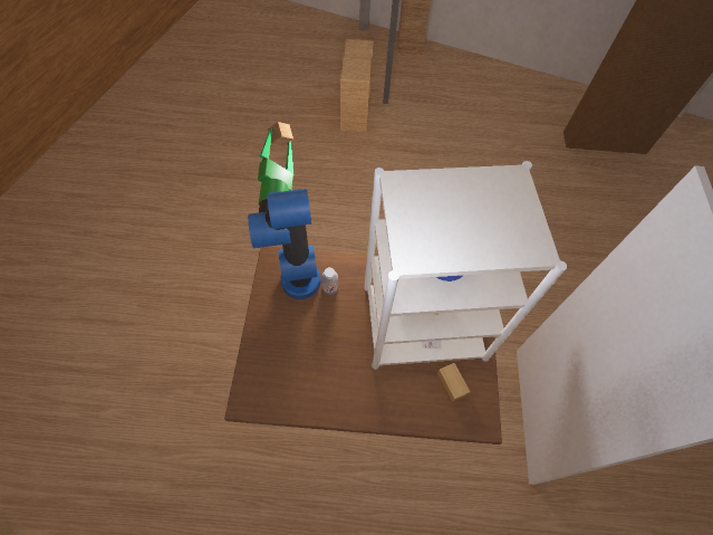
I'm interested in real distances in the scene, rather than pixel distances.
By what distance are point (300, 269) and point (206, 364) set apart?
1.012m

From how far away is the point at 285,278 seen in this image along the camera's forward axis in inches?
50.53

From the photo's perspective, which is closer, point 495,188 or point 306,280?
point 495,188

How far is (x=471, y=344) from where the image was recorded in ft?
4.313

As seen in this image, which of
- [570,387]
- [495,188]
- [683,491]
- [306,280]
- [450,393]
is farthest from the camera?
[683,491]

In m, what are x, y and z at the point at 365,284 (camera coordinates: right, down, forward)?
(0.026, 0.049, 1.374)

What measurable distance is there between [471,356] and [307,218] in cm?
59.3

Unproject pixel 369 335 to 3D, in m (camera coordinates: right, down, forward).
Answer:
(0.038, 0.194, 1.335)

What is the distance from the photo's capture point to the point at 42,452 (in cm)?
185.6

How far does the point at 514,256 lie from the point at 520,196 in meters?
0.144

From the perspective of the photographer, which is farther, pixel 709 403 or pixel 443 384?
pixel 443 384

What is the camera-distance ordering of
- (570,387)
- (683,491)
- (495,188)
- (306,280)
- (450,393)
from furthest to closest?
(683,491) > (570,387) > (306,280) > (450,393) > (495,188)

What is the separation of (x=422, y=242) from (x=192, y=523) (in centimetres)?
152.1

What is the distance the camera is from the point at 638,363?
1.195 metres

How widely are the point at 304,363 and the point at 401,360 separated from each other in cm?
26.7

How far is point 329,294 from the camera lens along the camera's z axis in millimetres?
1392

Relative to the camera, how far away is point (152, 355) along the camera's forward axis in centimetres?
206.0

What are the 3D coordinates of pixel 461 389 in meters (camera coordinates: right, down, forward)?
(0.276, 0.320, 1.234)

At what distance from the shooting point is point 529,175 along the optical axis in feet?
3.137

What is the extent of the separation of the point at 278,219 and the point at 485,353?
65.9cm

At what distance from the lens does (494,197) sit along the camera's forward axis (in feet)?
3.041

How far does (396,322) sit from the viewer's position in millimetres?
1158
